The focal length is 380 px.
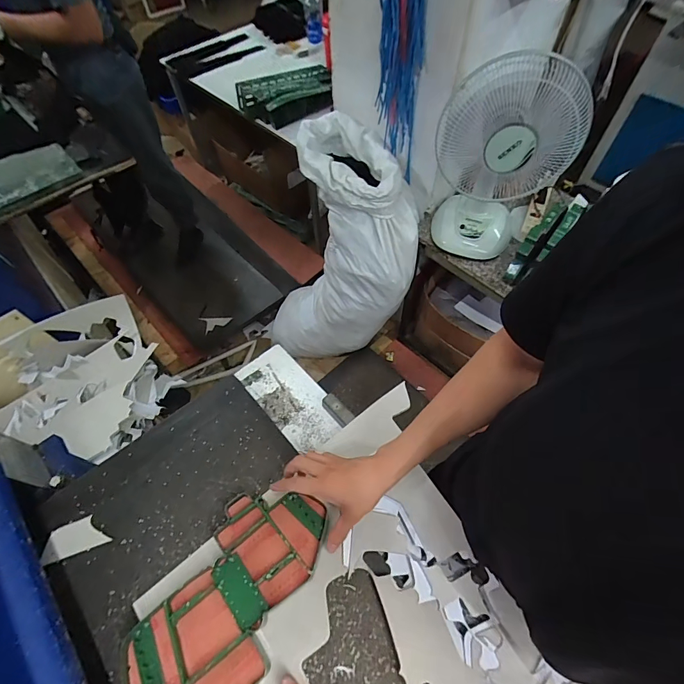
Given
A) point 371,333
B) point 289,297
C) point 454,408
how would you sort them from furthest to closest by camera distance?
point 289,297 > point 371,333 > point 454,408

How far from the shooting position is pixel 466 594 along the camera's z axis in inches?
19.85

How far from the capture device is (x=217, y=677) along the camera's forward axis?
1.466 feet

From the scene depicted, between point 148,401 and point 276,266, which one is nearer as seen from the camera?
point 148,401

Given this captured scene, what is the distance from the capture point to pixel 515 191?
999mm

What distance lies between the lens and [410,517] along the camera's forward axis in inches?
22.19

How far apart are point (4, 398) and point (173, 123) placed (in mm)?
2001

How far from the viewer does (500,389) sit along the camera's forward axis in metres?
0.45

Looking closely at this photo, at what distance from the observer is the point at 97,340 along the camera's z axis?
117.8cm

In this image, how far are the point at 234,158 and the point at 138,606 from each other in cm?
223.0

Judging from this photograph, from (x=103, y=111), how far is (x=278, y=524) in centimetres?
153.7

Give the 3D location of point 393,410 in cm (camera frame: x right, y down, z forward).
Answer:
(9.1, 12.0, 66.2)

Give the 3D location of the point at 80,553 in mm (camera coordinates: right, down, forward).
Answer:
(-378, 306, 544)

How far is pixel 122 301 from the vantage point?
120.3 centimetres

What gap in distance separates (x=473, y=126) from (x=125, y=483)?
105.0 centimetres

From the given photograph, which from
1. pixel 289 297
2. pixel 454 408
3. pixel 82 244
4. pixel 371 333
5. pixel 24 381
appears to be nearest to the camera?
pixel 454 408

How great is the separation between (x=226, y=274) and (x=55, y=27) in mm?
1020

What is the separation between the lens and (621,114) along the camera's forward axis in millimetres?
1858

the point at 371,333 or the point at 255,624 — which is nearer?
the point at 255,624

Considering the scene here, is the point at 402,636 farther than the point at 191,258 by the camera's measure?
No

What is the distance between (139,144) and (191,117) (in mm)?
806

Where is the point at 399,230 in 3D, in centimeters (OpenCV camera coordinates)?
(18.6, -36.1, 122.6)

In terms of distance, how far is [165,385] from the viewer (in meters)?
1.27
